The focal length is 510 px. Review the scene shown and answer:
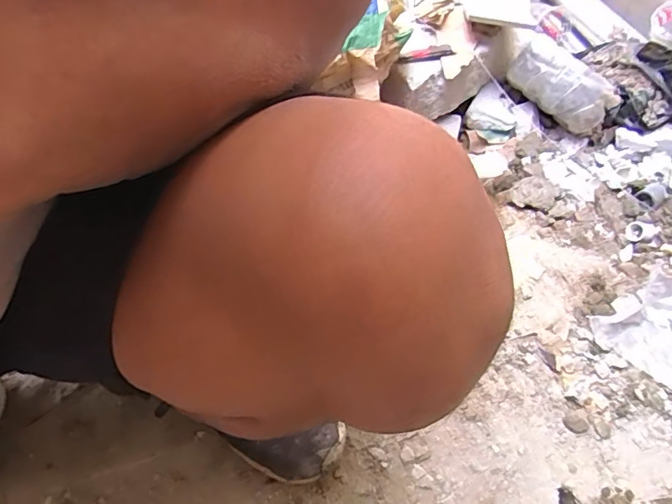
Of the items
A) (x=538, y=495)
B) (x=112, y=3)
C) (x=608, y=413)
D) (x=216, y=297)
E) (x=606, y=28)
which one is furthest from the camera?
(x=606, y=28)

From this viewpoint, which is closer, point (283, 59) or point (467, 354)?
point (467, 354)

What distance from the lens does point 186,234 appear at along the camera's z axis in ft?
0.65

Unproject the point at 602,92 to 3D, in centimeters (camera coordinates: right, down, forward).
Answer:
(40.2, -24.0, 76.5)

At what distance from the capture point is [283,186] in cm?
17.8

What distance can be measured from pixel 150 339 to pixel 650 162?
0.80 meters

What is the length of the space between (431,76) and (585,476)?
0.53 metres

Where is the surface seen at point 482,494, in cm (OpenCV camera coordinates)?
(14.9, 24.7, 52.1)

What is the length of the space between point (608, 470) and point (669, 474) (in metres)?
0.07

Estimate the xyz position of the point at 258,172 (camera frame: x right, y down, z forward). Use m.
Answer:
(-0.028, -0.029, 0.186)

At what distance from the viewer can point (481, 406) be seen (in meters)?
0.57

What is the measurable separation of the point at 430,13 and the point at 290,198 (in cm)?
70.1

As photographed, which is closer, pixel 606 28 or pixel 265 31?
pixel 265 31

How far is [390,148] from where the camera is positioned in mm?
181

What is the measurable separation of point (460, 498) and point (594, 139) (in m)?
0.58

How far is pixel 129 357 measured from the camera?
230 mm

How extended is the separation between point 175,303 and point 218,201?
1.72 inches

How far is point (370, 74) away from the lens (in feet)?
2.05

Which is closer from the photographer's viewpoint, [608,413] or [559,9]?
[608,413]

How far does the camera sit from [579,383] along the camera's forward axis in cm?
58.8

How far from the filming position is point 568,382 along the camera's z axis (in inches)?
23.15

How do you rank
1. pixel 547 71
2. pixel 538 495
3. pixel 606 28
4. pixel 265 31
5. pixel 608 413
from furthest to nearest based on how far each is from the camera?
pixel 606 28 > pixel 547 71 > pixel 608 413 > pixel 538 495 > pixel 265 31

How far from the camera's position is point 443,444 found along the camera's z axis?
545mm
